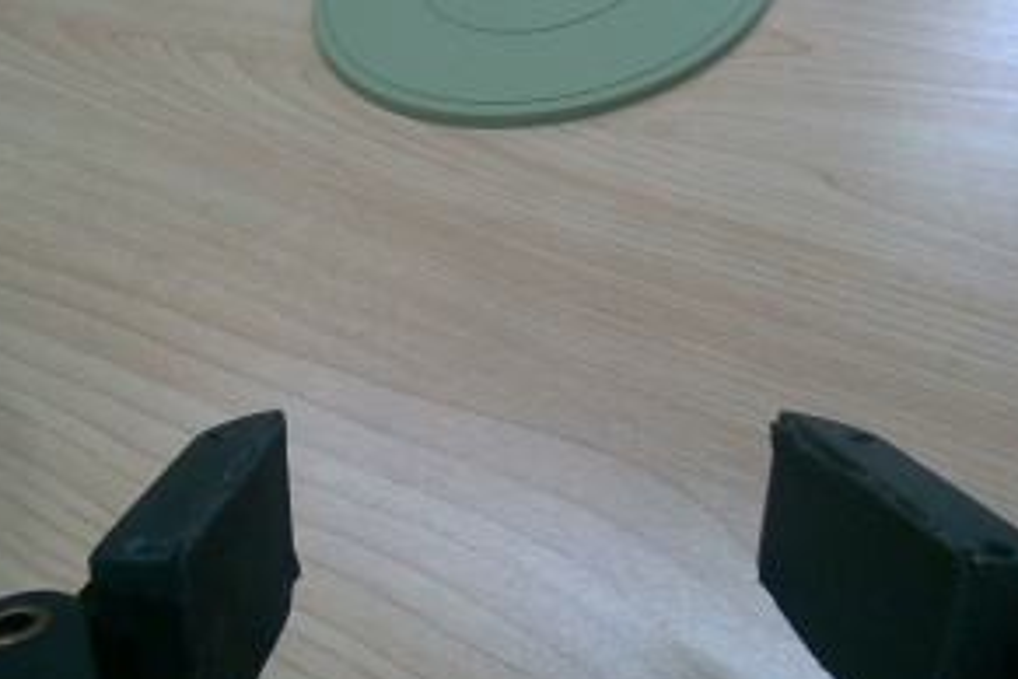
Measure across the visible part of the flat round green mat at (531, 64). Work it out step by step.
Real size ≈ 12.0 cm
Opposite edges: (330, 64), (708, 64)
Apparent size = 708 − 330 = 378 px
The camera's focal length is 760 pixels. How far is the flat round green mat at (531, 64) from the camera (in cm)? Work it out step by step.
Distance = focal length × real size ÷ apparent size = 760 × 12.0 ÷ 378 = 24.1 cm
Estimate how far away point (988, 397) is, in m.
0.161
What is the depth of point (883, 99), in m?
0.207
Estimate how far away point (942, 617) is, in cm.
6.9
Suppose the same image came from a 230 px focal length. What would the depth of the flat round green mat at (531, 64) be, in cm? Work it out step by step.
Distance = focal length × real size ÷ apparent size = 230 × 12.0 ÷ 378 = 7.3 cm
